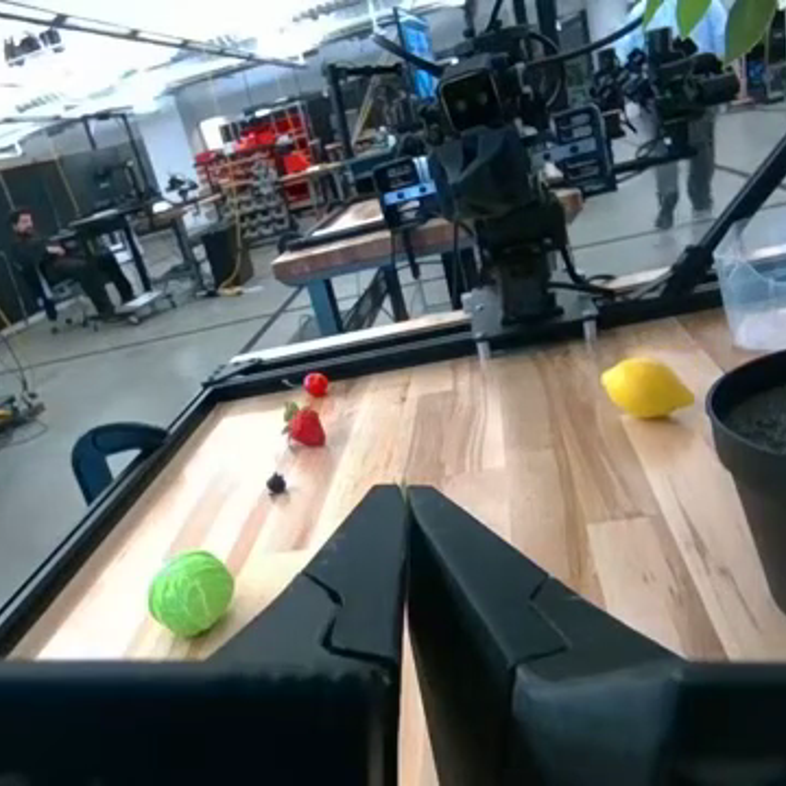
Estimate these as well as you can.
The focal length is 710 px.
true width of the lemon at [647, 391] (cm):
4.4
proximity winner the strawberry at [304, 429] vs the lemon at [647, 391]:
lemon
